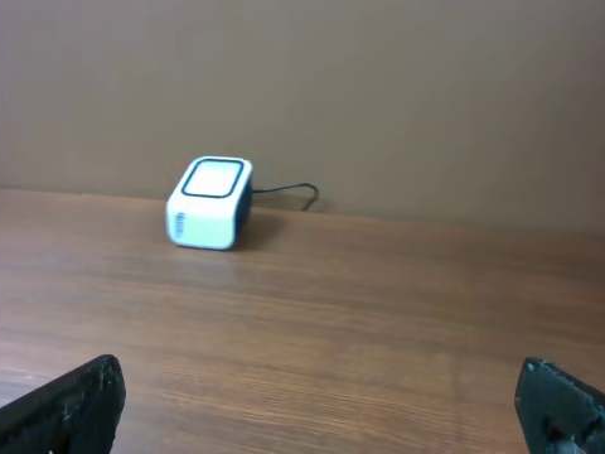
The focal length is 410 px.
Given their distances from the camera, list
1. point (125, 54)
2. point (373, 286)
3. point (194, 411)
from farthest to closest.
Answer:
1. point (125, 54)
2. point (373, 286)
3. point (194, 411)

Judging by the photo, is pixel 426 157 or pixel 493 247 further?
pixel 426 157

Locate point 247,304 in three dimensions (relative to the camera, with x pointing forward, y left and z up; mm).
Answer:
(427, 56, -80)

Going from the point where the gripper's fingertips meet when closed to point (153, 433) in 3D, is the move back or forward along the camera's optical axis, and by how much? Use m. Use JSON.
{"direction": "forward", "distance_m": 0.198}

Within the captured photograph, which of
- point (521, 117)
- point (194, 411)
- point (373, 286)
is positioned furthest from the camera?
point (521, 117)

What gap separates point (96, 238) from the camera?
1.843ft

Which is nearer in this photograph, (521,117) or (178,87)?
(521,117)

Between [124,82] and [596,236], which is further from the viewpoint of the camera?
[124,82]

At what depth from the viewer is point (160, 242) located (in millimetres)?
549

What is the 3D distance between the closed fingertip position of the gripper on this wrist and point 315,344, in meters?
0.29

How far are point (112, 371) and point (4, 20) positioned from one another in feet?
2.43

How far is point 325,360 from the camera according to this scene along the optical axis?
0.35m

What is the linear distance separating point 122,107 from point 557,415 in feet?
2.26

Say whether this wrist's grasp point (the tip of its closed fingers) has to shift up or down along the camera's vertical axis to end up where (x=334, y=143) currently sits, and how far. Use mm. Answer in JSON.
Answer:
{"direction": "up", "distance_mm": 158}

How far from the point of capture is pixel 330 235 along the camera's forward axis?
56.7 centimetres

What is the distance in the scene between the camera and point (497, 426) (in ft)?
0.96

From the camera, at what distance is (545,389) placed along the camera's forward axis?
0.266 ft

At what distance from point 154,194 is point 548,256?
1.980 ft

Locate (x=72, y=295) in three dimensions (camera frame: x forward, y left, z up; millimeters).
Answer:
(444, 244, -73)

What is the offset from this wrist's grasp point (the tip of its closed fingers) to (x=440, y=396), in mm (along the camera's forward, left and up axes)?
(222, -105, -99)

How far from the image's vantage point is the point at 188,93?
0.61m

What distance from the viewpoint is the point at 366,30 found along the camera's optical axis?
52.8 cm

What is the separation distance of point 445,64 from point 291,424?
466 millimetres

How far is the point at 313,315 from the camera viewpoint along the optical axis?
1.343ft

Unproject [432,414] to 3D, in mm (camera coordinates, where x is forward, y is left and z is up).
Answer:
(303, -99, -141)

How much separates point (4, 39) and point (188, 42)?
29.5 cm

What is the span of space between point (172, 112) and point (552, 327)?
0.57 metres
